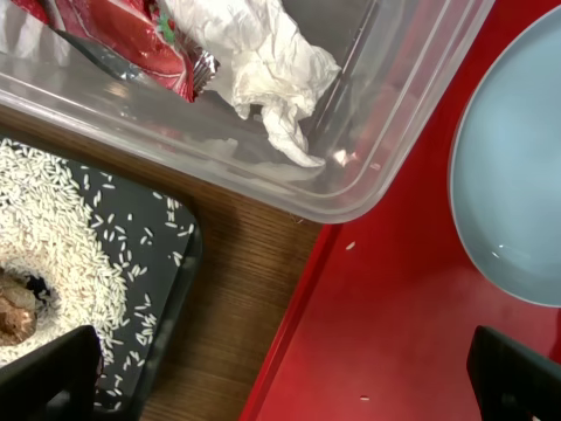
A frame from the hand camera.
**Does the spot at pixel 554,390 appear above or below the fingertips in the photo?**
below

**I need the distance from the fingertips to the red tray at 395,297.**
175 mm

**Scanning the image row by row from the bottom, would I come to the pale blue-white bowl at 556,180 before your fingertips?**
no

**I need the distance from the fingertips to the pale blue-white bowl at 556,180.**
229 mm

